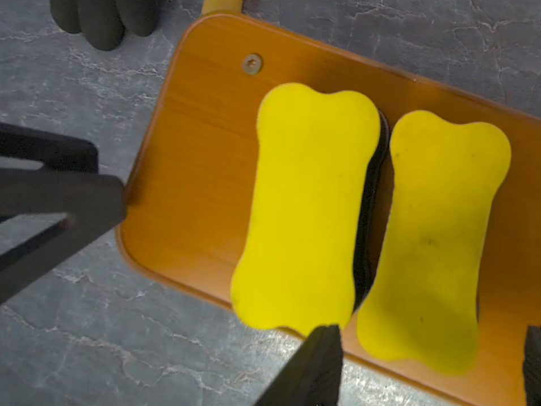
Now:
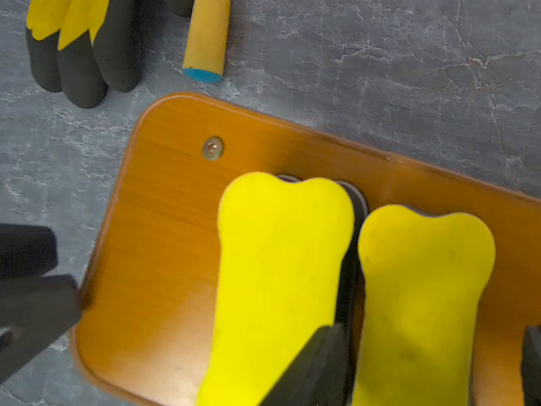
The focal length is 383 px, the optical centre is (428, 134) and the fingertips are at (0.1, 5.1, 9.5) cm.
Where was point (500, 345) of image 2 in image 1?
[507, 248]
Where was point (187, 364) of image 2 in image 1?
[224, 255]
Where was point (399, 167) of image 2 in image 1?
[423, 88]
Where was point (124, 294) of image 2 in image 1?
[167, 193]
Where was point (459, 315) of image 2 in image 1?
[476, 208]
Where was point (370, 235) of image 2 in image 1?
[401, 135]
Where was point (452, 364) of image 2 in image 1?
[466, 250]
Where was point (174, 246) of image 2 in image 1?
[214, 150]
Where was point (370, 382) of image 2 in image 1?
[394, 260]
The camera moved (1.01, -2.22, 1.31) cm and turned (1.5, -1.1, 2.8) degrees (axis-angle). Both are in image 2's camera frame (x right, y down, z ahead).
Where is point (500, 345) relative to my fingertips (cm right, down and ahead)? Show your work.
In image 1: (507, 248)
Lens distortion: small
Without the rotation = (507, 248) rotated by (-1.5, 1.1, -2.8) degrees = (521, 255)
Parallax in y = 255 - 345 = -90 px
Pixels from centre = 255 - 134 = 121 px
Depth = (focal length * move down - pixels from centre * move ahead) / parallax = (383 * (-2.22) - 121 * 1.31) / (-90) = (-850.26 - 158.51) / (-90) = -1008.77 / (-90) = 11.2 cm
Right of the camera ≈ 2.1 cm
Down from the camera ≈ 5.8 cm
Offset = (right, down, depth) - fingertips = (2.1, 5.8, 11.2) - (0.1, 5.1, 9.5) = (2.0, 0.7, 1.7) cm
Between the fingers? maybe
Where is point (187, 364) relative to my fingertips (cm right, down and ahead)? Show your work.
In image 1: (224, 255)
Lens distortion: small
Without the rotation = (224, 255) rotated by (-1.5, 1.1, -2.8) degrees = (238, 275)
Parallax in y = 275 - 364 = -89 px
Pixels from centre = 275 - 134 = 141 px
Depth = (focal length * move down - pixels from centre * move ahead) / parallax = (383 * (-2.22) - 141 * 1.31) / (-89) = (-850.26 - 184.71) / (-89) = -1034.97 / (-89) = 11.6 cm
Right of the camera ≈ -7.3 cm
Down from the camera ≈ 6.5 cm
Offset = (right, down, depth) - fingertips = (-7.3, 6.5, 11.6) - (0.1, 5.1, 9.5) = (-7.4, 1.4, 2.1) cm
Between the fingers? no
